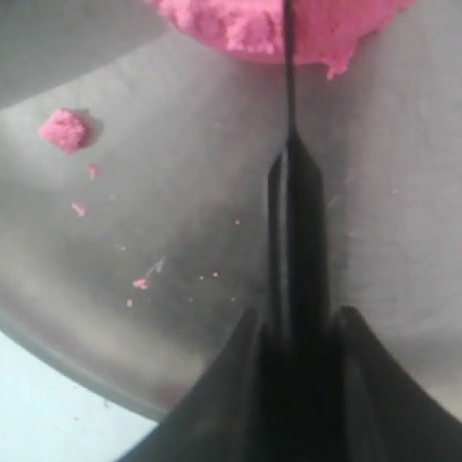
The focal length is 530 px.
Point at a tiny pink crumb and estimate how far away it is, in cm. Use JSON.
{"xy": [64, 129], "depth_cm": 13.0}
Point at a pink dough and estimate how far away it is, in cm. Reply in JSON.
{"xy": [242, 27], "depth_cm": 10.1}
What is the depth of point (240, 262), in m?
0.133
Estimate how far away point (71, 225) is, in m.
0.132
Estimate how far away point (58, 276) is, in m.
0.131
